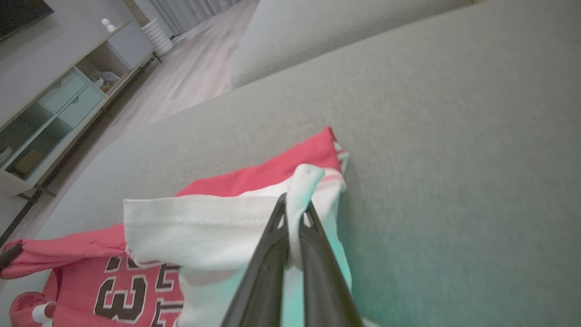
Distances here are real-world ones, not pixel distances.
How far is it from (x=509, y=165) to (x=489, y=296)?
0.086 m

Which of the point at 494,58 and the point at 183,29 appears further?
the point at 183,29

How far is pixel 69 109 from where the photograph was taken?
1693 mm

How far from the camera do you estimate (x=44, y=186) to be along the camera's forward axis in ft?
5.483

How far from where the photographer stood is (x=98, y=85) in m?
2.071

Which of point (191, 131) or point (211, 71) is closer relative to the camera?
point (191, 131)

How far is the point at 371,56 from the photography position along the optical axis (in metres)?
0.280

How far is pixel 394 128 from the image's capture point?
19.4 centimetres

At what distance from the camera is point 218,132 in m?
0.315

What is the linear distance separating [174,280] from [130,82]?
3.353 meters

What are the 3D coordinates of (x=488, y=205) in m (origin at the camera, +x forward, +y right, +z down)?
(0.137, 0.123, 0.015)

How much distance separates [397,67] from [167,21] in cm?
418.8

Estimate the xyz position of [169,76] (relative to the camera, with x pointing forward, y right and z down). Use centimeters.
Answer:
(213.5, -116.9, -102.5)

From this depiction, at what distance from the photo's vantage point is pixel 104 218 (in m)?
0.314

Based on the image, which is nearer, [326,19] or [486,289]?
[486,289]

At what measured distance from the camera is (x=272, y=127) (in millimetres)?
266

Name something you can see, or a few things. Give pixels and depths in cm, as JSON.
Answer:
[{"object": "wooden floor", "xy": [181, 77], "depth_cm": 195.6}]

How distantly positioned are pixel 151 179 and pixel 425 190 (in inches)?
13.06
